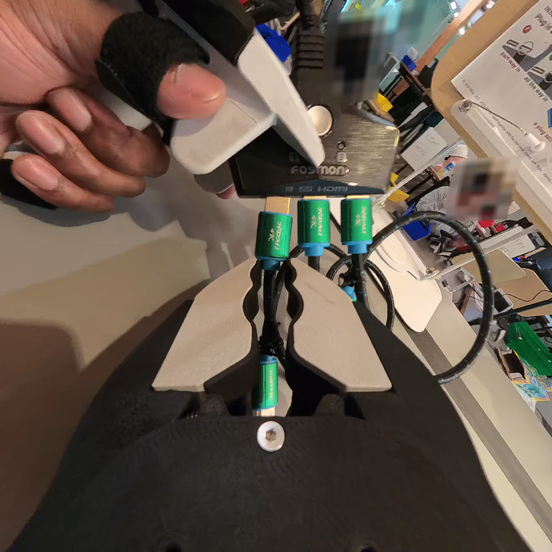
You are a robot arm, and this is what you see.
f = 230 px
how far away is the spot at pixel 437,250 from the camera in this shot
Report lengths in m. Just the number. 1.764
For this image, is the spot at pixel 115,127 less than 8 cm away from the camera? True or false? false
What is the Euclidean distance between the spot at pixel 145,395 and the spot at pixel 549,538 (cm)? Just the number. 44.5
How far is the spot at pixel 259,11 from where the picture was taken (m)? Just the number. 0.105
